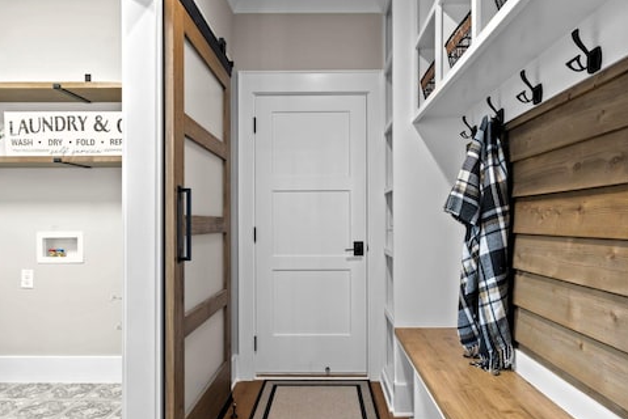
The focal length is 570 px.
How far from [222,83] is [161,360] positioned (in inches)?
68.2

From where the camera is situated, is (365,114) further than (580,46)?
Yes

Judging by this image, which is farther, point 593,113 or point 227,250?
point 227,250

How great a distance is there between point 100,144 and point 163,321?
1.62 meters

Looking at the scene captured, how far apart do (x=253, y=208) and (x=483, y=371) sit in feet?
7.44

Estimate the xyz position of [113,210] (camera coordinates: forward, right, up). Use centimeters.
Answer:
(354, -123, 0)

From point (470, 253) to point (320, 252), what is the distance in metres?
1.90

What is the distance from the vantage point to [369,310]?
4032 mm

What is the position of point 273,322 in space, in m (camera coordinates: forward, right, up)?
(4.08, -0.29, -0.81)

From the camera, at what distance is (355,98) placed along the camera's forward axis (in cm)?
407

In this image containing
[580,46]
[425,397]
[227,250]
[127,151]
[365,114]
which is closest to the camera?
[580,46]

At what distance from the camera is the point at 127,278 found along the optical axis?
6.94 feet

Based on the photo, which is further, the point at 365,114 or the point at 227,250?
the point at 365,114

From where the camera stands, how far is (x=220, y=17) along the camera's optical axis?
3.57m

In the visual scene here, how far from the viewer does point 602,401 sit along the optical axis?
145cm

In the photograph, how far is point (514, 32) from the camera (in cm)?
158

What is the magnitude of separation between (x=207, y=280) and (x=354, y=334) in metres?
1.52

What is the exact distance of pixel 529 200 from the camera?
1.99 metres

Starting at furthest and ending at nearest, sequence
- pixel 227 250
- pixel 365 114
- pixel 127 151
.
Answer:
1. pixel 365 114
2. pixel 227 250
3. pixel 127 151

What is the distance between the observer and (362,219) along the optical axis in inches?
160

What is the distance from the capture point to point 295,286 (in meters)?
4.07

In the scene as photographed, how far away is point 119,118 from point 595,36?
8.81 feet

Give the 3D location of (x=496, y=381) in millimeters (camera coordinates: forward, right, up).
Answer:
(2011, 642, -607)
